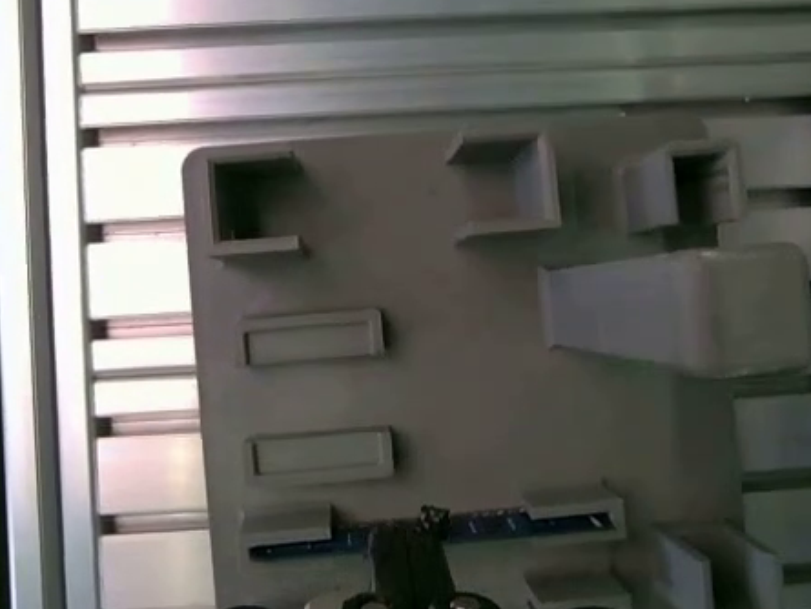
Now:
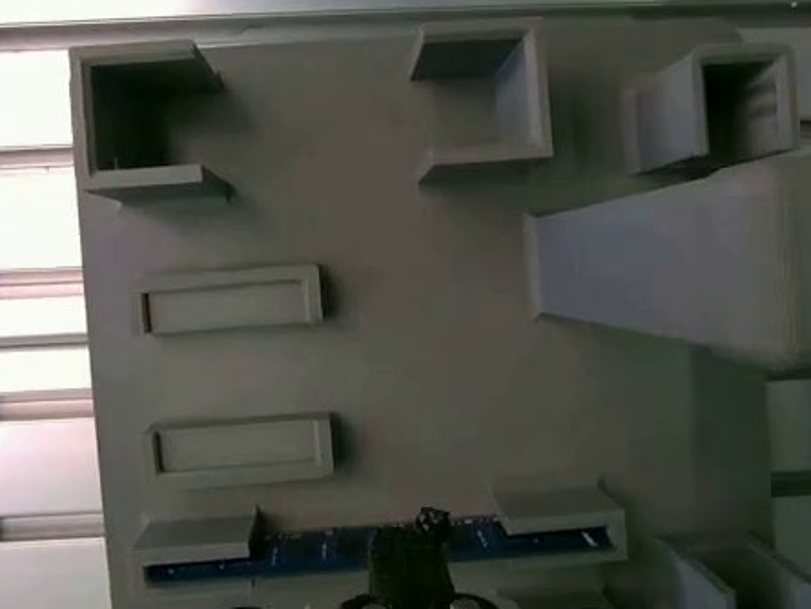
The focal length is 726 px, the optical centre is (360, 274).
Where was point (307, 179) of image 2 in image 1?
[368, 242]
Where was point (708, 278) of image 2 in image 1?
[666, 322]
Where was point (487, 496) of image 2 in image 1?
[515, 493]
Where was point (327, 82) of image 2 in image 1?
[383, 167]
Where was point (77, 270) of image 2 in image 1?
[185, 315]
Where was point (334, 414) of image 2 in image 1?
[392, 427]
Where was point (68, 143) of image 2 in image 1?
[177, 215]
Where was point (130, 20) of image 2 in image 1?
[227, 119]
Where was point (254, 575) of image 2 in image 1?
[335, 553]
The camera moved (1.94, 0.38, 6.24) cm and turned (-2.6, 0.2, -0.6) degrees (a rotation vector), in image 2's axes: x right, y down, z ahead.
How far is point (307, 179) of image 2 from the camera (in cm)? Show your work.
In image 1: (368, 242)
Lens distortion: small
Corrected for the turn = (368, 242) rotated by (2.6, -0.2, 0.6) degrees = (366, 209)
Shift in x = 366 - 307 = 59 px
Pixels from centre = 366 - 360 = 6 px
Depth = (focal length * move right - pixels from centre * move ahead) / shift = (726 * 1.94 - 6 * 6.24) / 59 = (1408.44 - 37.44) / 59 = 1371 / 59 = 23.2 cm
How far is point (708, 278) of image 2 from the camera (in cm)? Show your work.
In image 1: (666, 322)
Lens distortion: small
Corrected for the turn = (666, 322) rotated by (2.6, -0.2, 0.6) degrees = (662, 292)
Shift in x = 662 - 708 = -46 px
Pixels from centre = 662 - 360 = 302 px
Depth = (focal length * move right - pixels from centre * move ahead) / shift = (726 * 1.94 - 302 * 6.24) / (-46) = (1408.44 - 1884.48) / (-46) = -476.04 / (-46) = 10.3 cm
